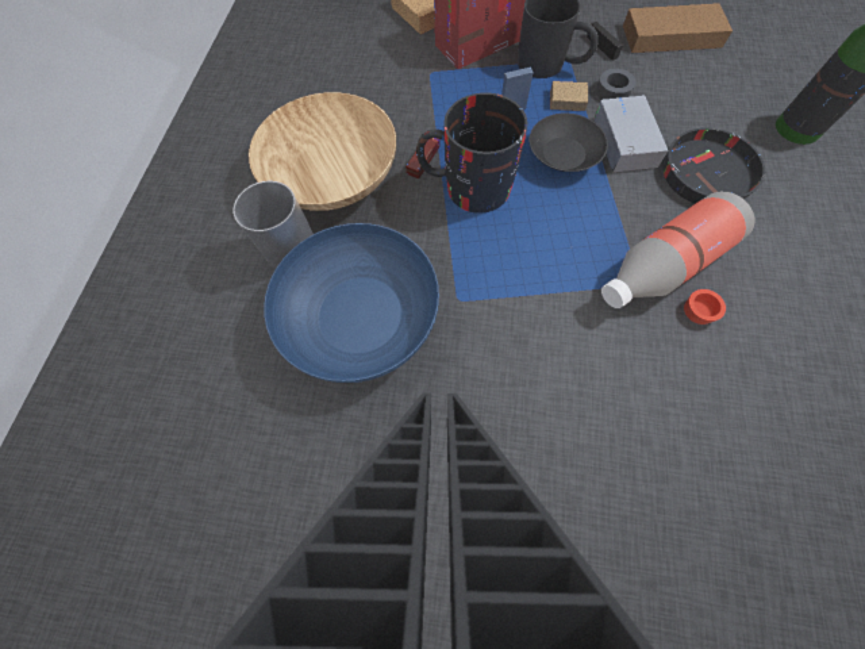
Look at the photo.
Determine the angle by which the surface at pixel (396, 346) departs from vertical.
about 61°
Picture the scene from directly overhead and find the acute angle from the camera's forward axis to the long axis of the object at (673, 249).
about 60°
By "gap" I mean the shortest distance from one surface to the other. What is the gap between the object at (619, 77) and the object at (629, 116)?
about 2.4 cm
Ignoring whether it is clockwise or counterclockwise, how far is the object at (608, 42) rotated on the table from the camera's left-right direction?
about 61°
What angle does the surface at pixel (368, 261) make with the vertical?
about 60°
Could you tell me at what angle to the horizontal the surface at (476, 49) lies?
about 90°
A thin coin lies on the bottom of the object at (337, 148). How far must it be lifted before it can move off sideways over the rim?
about 4.7 cm
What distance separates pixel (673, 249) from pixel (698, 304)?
about 8.7 cm
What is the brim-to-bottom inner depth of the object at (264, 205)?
about 8.7 cm
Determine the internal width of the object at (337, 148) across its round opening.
about 18.7 cm
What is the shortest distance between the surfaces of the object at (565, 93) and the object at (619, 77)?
about 1.7 cm
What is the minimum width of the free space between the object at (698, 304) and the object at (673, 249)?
about 1.7 cm
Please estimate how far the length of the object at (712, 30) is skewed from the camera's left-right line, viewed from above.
about 2°
